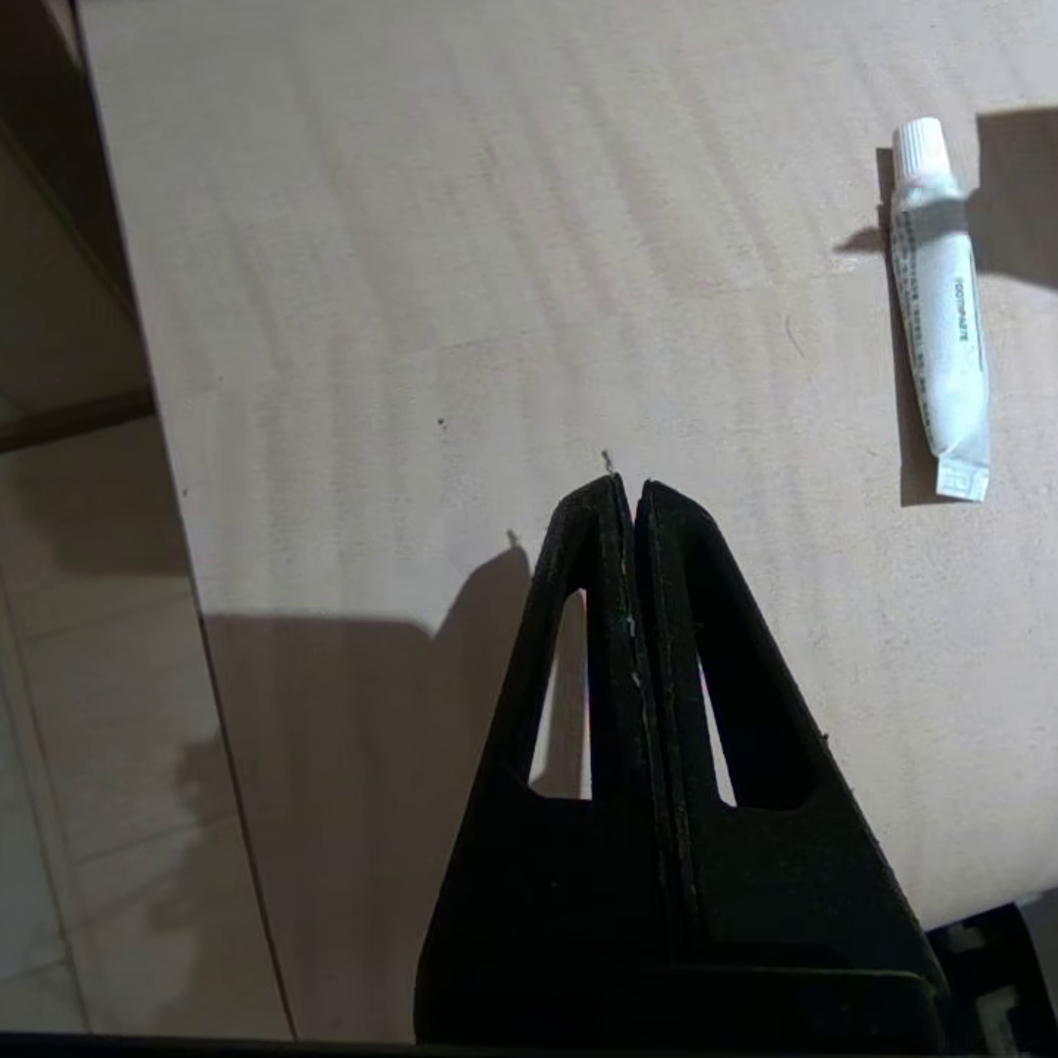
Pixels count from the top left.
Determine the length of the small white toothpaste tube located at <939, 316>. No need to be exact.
8 cm
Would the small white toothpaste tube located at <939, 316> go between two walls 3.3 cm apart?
yes
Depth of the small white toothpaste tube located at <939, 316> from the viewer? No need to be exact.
18 cm
